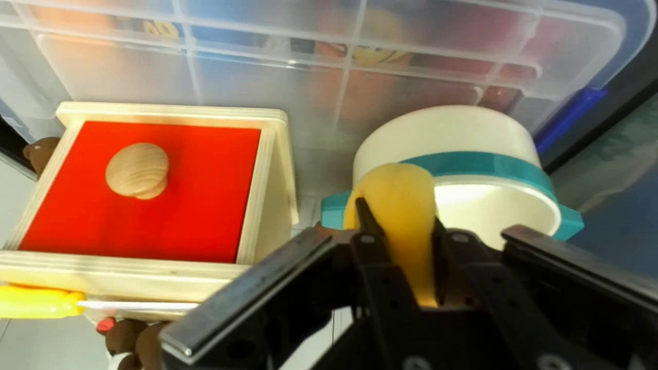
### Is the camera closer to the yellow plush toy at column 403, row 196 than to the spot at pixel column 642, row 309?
No.

